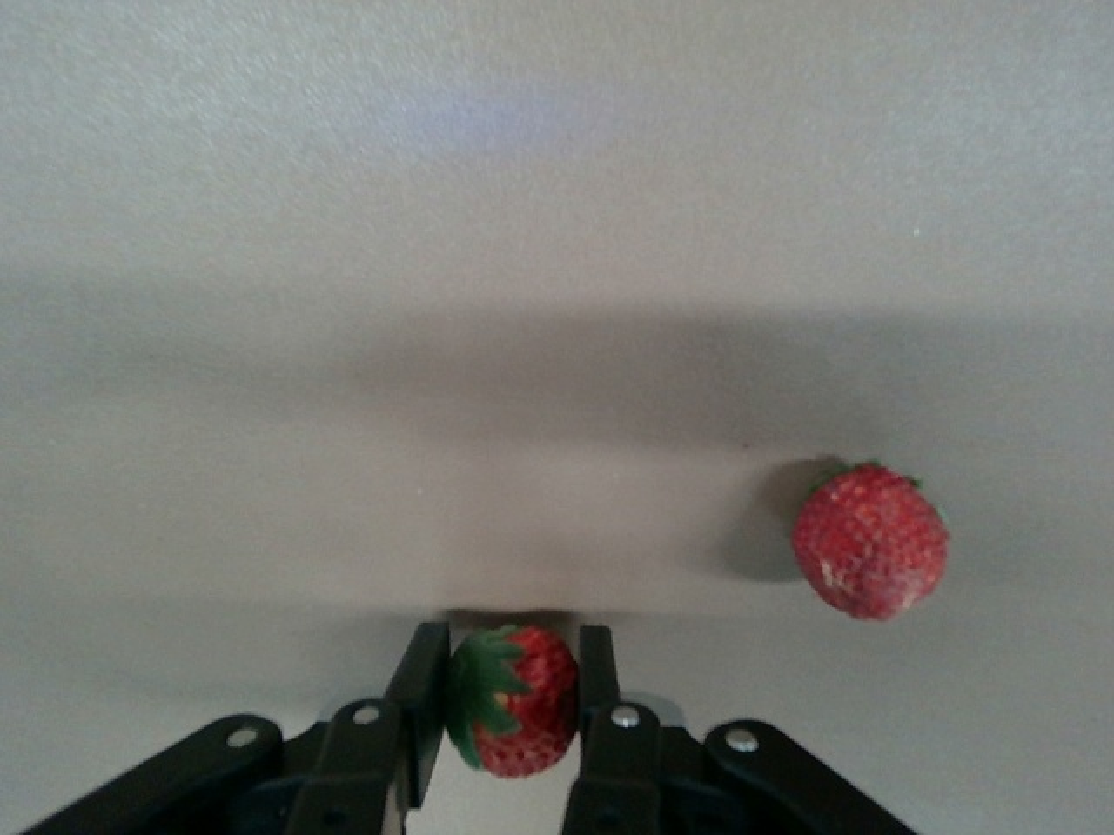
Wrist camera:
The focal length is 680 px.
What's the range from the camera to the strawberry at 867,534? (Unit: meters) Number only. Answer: 0.132
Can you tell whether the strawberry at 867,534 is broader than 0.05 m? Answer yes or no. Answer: no
